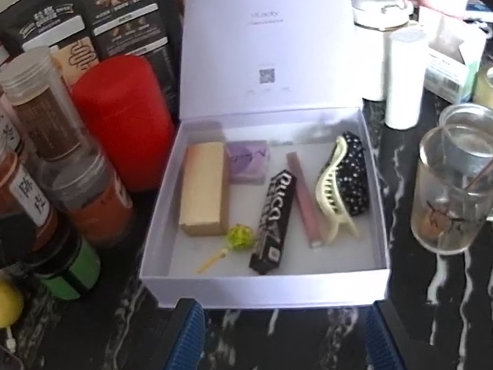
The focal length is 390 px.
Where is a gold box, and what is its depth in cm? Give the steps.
Position in the image: (205, 186)
Edges: (180, 187), (227, 189)
Apparent size = sqrt((227 - 180)**2 + (189 - 187)**2) = 47 px
Physical size ~ 5.2 cm
Depth = focal length * physical size / apparent size = 390 * 5.2 / 47 = 43.1 cm
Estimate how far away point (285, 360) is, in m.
0.33
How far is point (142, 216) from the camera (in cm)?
45.8
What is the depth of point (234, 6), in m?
0.48
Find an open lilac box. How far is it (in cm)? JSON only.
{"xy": [268, 289], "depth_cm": 33.9}
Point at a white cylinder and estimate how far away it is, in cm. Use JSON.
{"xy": [405, 81], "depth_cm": 45.2}
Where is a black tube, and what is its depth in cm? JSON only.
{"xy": [273, 222], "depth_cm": 39.5}
